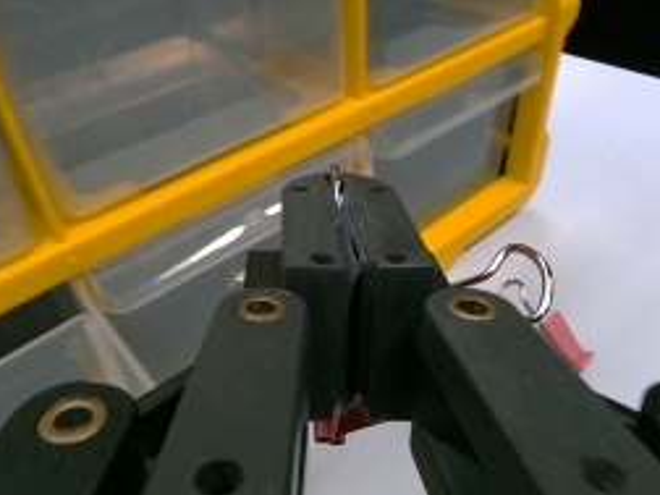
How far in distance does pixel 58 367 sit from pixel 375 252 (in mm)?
120

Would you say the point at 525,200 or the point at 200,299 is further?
the point at 525,200

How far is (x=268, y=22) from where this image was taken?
17.8 centimetres

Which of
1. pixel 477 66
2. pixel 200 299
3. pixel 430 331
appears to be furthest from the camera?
pixel 477 66

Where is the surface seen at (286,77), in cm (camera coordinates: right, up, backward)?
(-1.5, 5.9, -19.4)

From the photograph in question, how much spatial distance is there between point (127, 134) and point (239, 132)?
0.04 metres

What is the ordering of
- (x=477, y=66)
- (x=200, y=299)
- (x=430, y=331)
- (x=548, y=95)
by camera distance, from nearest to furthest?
(x=430, y=331) → (x=200, y=299) → (x=477, y=66) → (x=548, y=95)

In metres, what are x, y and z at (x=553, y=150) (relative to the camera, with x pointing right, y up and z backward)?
(0.156, 0.068, -0.404)

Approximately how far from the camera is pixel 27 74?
0.14m

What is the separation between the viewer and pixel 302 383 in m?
0.07

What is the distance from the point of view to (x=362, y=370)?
91 mm

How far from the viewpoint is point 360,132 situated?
0.23 meters

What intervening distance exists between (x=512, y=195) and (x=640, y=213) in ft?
0.28

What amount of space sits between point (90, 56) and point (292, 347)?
0.12m

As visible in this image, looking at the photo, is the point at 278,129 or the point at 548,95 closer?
the point at 278,129

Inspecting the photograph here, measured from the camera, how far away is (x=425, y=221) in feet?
0.99

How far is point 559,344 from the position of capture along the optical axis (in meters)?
0.26

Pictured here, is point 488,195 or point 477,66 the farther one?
point 488,195

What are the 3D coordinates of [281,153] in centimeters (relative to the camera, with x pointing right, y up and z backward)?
(-1.8, 3.4, -20.1)

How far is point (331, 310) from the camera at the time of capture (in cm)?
8.7

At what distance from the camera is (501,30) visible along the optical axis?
26.2 centimetres

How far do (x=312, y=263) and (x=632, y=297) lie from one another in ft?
0.86
